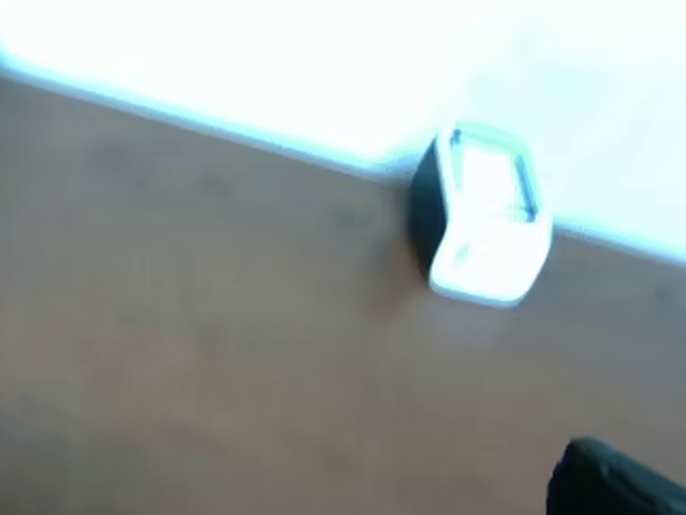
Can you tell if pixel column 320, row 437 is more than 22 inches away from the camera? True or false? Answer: False
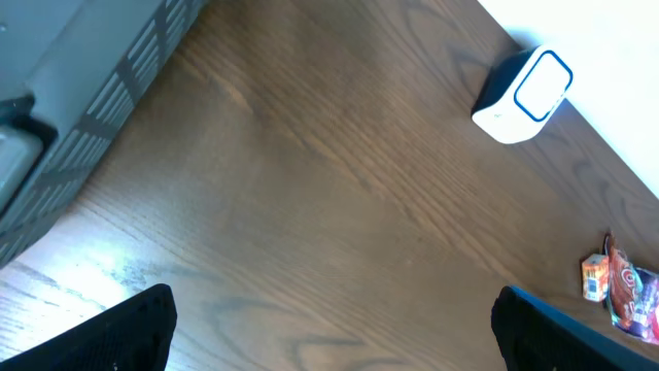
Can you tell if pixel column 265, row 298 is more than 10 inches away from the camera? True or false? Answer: True
